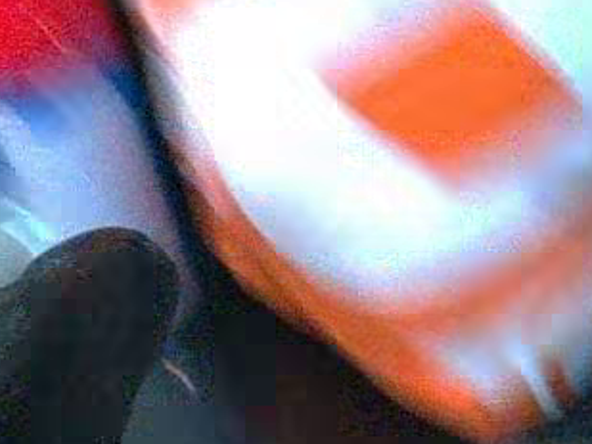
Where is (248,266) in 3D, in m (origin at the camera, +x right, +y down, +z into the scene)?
(-0.018, 0.017, 0.304)

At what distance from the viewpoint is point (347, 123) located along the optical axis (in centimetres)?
22.5

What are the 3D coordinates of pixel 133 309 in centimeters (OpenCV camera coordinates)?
(-1.8, 1.0, 8.9)

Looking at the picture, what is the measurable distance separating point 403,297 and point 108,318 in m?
0.19

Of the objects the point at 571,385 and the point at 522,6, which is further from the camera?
the point at 571,385

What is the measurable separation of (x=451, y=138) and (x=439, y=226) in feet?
0.10

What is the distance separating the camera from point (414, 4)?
0.667 feet

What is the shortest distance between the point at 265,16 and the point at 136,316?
0.14 meters

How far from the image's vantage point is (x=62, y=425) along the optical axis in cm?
7.0

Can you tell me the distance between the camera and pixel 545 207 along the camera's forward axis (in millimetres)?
237

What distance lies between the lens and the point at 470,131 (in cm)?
22.1

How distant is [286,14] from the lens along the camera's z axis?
0.21 m

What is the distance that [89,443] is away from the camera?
7.5 cm

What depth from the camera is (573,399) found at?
286 millimetres

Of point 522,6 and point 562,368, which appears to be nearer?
point 522,6

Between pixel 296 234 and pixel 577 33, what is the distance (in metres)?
0.11

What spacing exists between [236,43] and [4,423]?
17.0 cm

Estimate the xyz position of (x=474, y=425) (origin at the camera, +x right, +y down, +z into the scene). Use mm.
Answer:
(68, 78, 294)

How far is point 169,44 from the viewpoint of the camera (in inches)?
9.01

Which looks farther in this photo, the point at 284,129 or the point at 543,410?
the point at 543,410

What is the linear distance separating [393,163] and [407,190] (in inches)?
0.41
